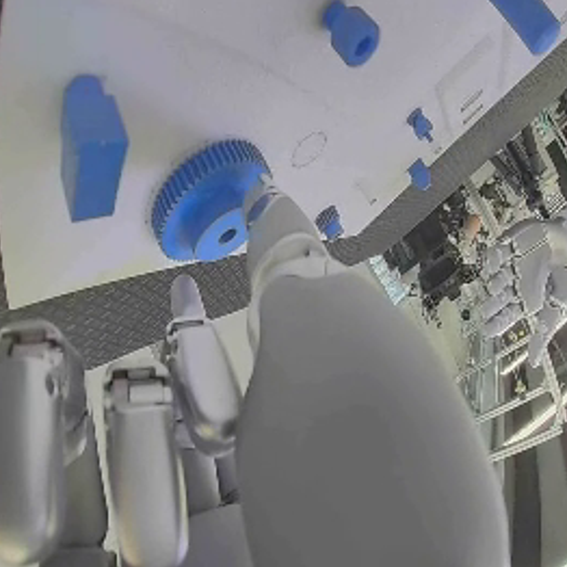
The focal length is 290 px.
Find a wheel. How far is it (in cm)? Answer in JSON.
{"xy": [208, 200], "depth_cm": 11.8}
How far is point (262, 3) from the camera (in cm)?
6.7
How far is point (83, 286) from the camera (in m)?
0.139
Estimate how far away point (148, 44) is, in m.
0.061
